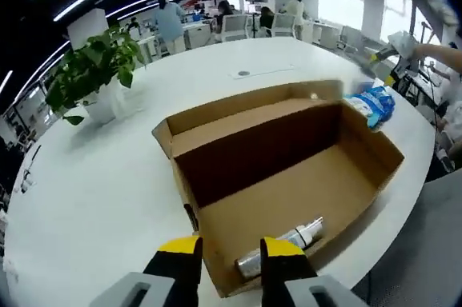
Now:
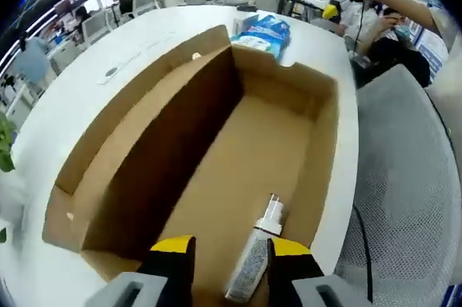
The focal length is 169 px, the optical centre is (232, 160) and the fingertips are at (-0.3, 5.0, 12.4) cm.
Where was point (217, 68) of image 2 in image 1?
[323, 112]
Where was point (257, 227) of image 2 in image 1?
[297, 230]
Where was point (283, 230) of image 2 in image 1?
[311, 244]
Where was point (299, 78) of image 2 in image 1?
[377, 145]
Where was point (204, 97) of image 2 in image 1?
[306, 128]
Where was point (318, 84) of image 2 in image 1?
[389, 156]
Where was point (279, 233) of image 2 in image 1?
[307, 244]
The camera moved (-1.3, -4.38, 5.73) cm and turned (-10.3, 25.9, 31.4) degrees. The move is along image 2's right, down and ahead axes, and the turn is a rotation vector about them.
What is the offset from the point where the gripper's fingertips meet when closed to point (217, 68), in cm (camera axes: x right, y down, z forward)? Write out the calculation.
In image 1: (323, 112)
Lens distortion: too large to triangulate
Depth ~ 19.1 cm
Right of the camera ~ -1.9 cm
Down from the camera ~ -11.7 cm
Offset = (right, down, depth) - fingertips = (-1.9, -11.7, 19.1) - (-0.3, 5.0, 12.4) = (-1.6, -16.7, 6.7) cm
Would the fingertips close on that exact spot? no
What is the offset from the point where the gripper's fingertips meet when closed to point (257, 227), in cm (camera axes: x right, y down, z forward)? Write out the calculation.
In image 1: (297, 230)
Lens distortion: noticeable, but triangulation still works here
Without the rotation = (297, 230) rotated by (10.3, -25.9, -31.4) degrees = (235, 174)
Disparity in y = 174 - 227 = -53 px
Pixels from centre = 174 - 160 = 14 px
Depth = (focal length * move down - pixels from centre * move ahead) / disparity = (169 * (-4.38) - 14 * 5.73) / (-53) = (-740.22 - 80.22) / (-53) = -820.44 / (-53) = 15.5 cm
Right of the camera ~ 2.5 cm
Down from the camera ~ 6.6 cm
Offset = (right, down, depth) - fingertips = (2.5, 6.6, 15.5) - (-0.3, 5.0, 12.4) = (2.8, 1.6, 3.1) cm
Would the fingertips close on that exact spot? no
